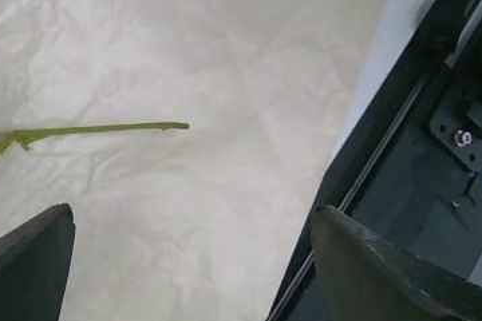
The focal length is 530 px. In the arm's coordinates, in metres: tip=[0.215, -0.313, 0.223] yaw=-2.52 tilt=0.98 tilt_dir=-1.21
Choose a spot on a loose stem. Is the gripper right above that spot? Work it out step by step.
Loose stem: pixel (103, 129)
Going straight down, the gripper lands at: (85, 197)
Offset right in the picture ~ 0.011 m
Offset up in the picture ~ 0.044 m
Picture right, in the arm's axes = (cos(yaw), sin(yaw)) = (cos(-2.52), sin(-2.52)) = (-0.813, -0.582)
Picture up, in the arm's axes = (-sin(yaw), cos(yaw)) = (0.582, -0.813)
Move = offset right * picture right + offset up * picture up = 0.011 * (-0.813, -0.582) + 0.044 * (0.582, -0.813) = (0.017, -0.042) m
Target = tip + move = (0.215, -0.313) + (0.017, -0.042) = (0.232, -0.355) m
Distance to move = sqrt(0.017**2 + (-0.042)**2) = 0.045 m
Lined up (within 0.02 m)? 0.045 >= 0.02, so no
